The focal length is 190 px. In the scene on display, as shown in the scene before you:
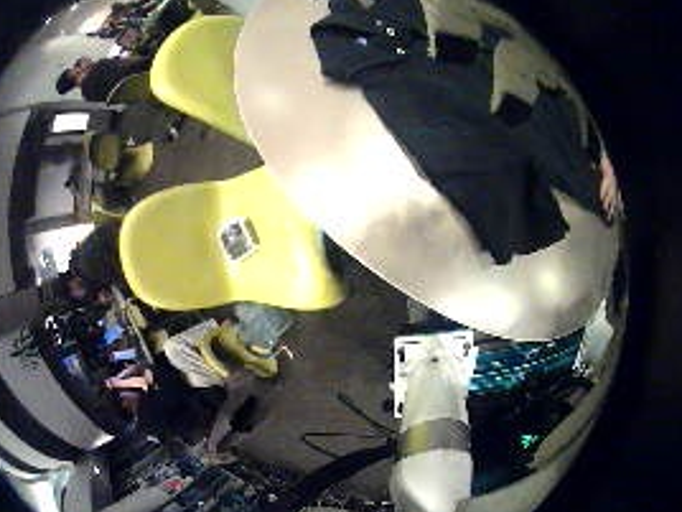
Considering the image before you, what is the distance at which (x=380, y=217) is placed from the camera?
8.44 inches

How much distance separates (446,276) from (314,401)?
1.530 meters

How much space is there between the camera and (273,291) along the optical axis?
63.8 cm

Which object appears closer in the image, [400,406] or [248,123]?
[248,123]

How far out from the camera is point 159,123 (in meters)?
1.292

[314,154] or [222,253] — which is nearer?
[314,154]

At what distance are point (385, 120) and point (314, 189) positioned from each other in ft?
0.381

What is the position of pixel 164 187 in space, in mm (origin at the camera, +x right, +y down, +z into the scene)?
(-1799, -795, 1390)

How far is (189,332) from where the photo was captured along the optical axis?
924 mm

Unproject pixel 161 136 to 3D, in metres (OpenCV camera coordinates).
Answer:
(-1.843, -1.417, 1.275)

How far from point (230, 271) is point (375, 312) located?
2.510ft

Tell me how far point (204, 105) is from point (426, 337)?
0.636m

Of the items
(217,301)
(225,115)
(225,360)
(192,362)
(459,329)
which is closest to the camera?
(459,329)

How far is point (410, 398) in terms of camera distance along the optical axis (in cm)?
21.8

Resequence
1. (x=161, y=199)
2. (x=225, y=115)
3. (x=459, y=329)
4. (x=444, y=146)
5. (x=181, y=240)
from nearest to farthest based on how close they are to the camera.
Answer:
(x=444, y=146), (x=459, y=329), (x=225, y=115), (x=161, y=199), (x=181, y=240)

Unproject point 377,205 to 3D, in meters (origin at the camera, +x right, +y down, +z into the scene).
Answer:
(0.042, -0.056, 0.213)

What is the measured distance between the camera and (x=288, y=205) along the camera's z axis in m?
0.586

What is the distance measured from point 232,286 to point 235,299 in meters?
0.055

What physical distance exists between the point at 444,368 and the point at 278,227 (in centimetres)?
57.4

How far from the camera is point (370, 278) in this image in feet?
3.285

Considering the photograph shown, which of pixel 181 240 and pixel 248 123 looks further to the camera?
pixel 181 240

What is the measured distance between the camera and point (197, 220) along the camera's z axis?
0.573 metres

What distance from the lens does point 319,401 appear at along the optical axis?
121.9cm
